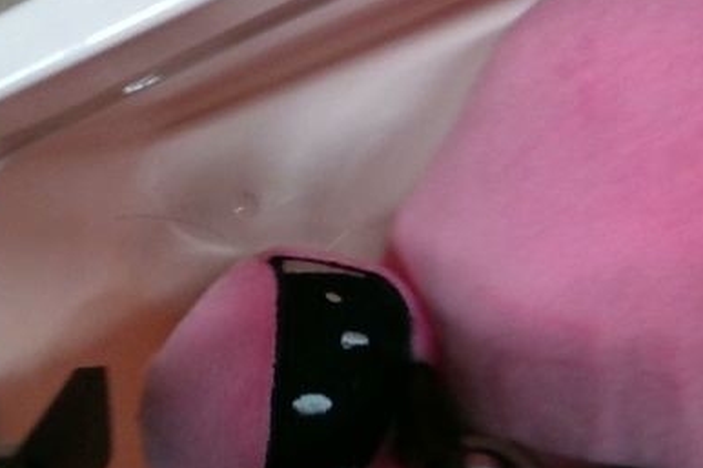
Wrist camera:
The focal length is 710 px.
Q: In order to align with the toy located at (x=634, y=244), should the arm translate left or right?
A: right
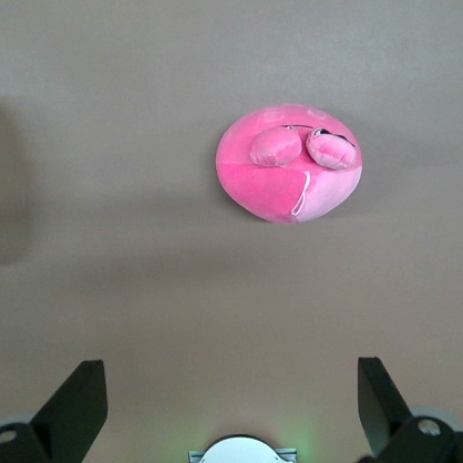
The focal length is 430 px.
Q: In order to align with the toy located at (x=288, y=160), should the arm translate left or right?
A: right
